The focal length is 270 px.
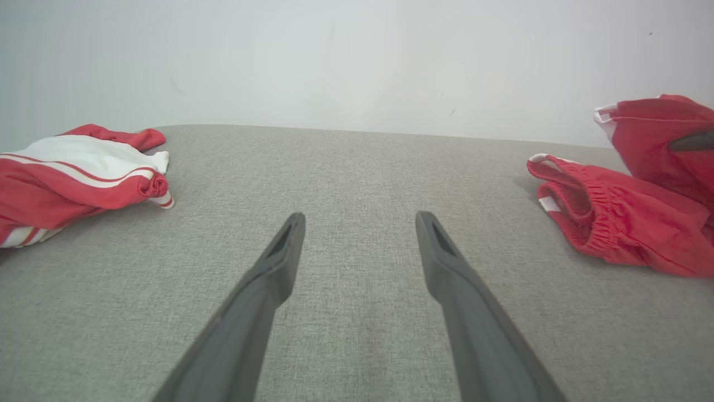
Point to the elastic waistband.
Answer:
(580, 209)

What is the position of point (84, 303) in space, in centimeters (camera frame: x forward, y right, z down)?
(17.4, -18.6, 6.1)

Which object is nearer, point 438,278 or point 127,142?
point 438,278

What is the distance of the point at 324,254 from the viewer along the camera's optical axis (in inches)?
8.57

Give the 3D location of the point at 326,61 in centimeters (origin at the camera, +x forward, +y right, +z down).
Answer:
(54.8, -6.7, -31.1)

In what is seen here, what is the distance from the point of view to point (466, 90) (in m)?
0.590

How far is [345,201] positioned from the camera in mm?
270

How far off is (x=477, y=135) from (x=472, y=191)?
42.1cm

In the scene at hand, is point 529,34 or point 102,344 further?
point 529,34

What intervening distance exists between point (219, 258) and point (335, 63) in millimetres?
489

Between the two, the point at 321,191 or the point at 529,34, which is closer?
the point at 321,191

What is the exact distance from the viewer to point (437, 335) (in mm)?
177

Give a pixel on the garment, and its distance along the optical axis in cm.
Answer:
(625, 224), 21.2 cm

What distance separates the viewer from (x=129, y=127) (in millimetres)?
605

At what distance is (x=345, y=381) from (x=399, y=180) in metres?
0.210

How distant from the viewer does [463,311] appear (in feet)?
0.241

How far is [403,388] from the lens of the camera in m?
0.154

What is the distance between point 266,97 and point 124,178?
420 mm

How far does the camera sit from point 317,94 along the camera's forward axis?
585mm
